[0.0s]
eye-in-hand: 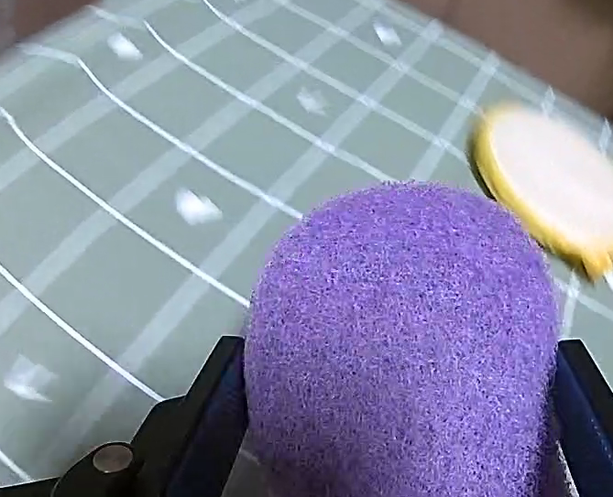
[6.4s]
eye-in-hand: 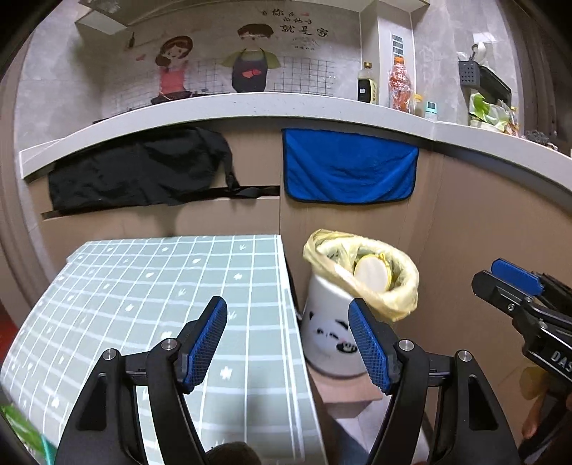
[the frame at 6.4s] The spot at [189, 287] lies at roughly 14.3 in from the camera.
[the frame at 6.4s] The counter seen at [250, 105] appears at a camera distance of 15.0 in.
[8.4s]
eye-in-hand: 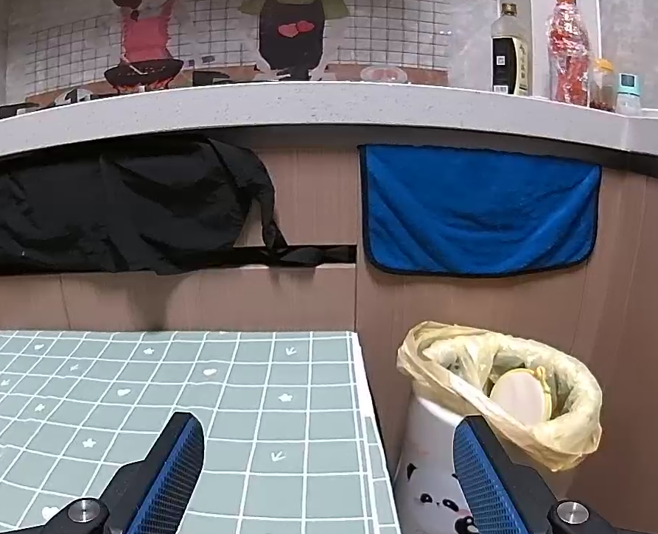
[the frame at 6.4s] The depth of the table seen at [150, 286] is 13.9 in.
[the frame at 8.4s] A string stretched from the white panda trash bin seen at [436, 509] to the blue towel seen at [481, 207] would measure 15.2 in.
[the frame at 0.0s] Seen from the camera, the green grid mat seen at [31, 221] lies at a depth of 7.8 in.
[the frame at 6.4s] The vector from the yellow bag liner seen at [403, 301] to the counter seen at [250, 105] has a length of 18.8 in.
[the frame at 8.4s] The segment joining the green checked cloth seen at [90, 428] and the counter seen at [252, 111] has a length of 15.9 in.
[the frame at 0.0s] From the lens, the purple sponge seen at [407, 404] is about 3.9 in away.
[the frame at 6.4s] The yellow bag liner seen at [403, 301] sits 13.6 in from the camera.
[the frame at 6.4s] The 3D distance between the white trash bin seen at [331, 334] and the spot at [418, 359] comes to 14.9 in.
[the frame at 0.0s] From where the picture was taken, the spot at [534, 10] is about 13.4 in away.
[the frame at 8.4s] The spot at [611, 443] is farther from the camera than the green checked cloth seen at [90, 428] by 7.5 in.
